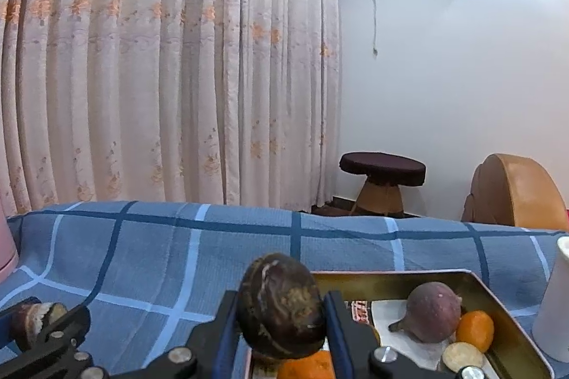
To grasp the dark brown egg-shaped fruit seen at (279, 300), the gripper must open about 32 mm.
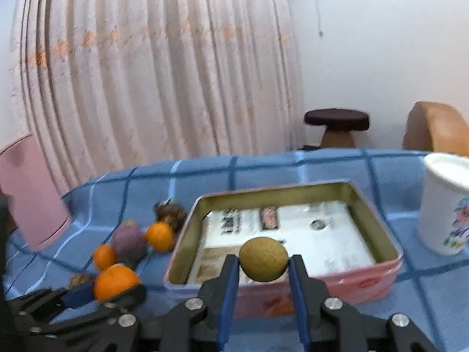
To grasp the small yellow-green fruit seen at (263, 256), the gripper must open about 27 mm.
